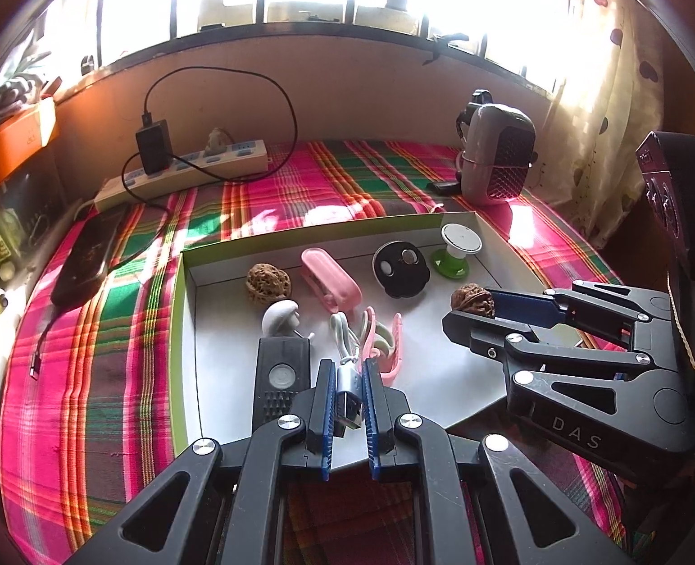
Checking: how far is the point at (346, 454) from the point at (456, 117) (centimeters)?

58.4 centimeters

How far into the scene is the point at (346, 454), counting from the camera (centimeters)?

11.9 centimeters

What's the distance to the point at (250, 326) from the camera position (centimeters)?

16.7 centimeters

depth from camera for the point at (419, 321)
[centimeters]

18.2 centimeters

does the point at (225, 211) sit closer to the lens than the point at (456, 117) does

yes

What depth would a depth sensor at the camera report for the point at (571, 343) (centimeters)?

14.4 centimeters

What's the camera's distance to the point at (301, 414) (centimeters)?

8.2 centimeters

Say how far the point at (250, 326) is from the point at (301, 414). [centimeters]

9.8 centimeters

